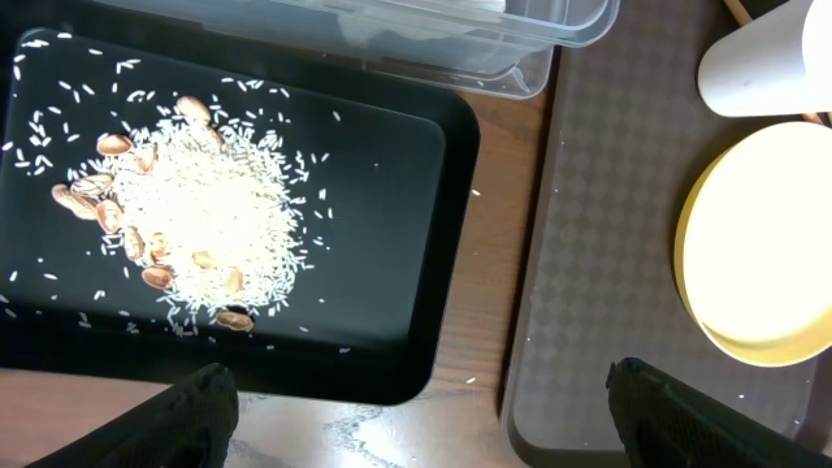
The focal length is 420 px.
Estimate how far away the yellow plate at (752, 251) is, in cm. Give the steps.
Actual size ≈ 17.5 cm
Opposite edges: (752, 135), (752, 363)
Size in pixels = 363 - 135 = 228 px
Distance from the camera = focal length * actual size / size in pixels = 420 * 17.5 / 228 = 32.2 cm
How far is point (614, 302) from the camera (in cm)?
31.4
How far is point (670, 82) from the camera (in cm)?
30.5
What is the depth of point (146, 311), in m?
0.255
